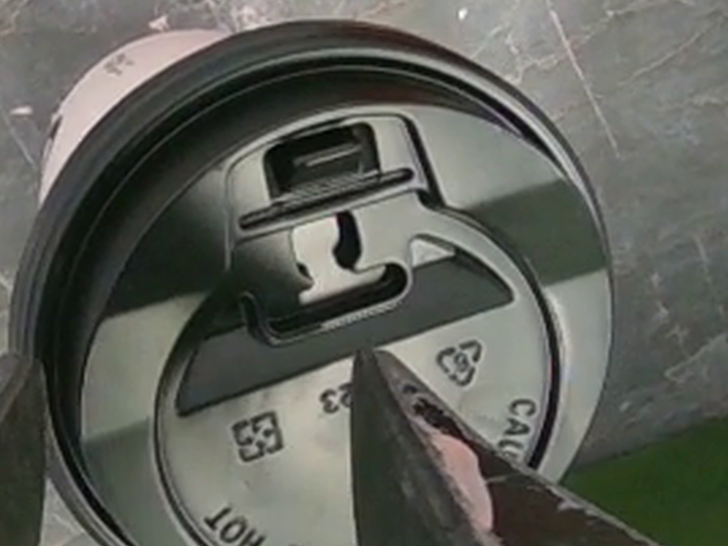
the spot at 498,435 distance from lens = 17.5cm
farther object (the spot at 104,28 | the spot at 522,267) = the spot at 104,28
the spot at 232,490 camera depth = 16.3cm
